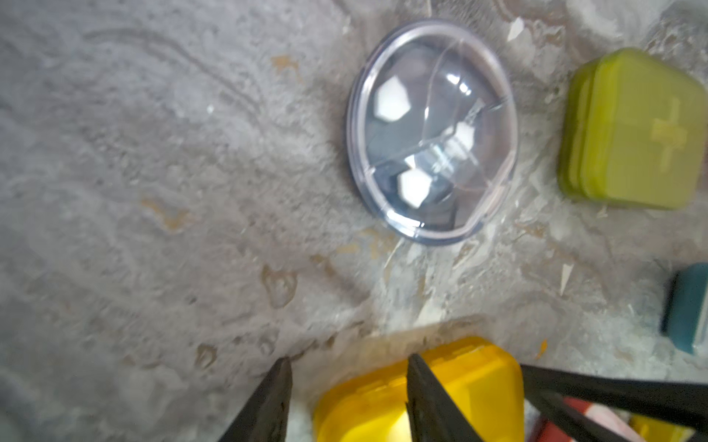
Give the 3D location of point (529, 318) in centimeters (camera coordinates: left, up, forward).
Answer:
(-10.6, -5.0, 14.4)

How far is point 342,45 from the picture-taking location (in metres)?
0.093

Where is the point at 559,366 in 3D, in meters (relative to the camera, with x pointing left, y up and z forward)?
(-0.136, -0.084, 0.159)

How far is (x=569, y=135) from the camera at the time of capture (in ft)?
0.431

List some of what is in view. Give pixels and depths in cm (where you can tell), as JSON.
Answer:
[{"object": "dark round pillbox", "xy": [429, 130], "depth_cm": 9.7}, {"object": "blue-grey pillbox", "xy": [690, 306]}, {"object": "lime-green pillbox", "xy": [631, 130], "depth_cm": 12.3}]

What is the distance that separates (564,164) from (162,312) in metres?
0.194

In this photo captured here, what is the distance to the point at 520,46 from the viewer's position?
0.122 metres

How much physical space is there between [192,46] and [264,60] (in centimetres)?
2.1

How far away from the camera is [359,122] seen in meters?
0.080

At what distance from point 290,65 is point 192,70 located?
3.1 centimetres

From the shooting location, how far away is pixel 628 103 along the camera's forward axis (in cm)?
12.1

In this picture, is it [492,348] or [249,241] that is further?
[492,348]

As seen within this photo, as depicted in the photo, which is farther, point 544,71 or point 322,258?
point 544,71

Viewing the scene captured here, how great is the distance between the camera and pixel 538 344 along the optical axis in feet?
0.489

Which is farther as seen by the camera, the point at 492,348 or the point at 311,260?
the point at 492,348

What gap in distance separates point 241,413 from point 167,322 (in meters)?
0.039

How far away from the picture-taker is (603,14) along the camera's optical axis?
0.140 metres

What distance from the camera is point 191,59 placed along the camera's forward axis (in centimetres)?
7.8
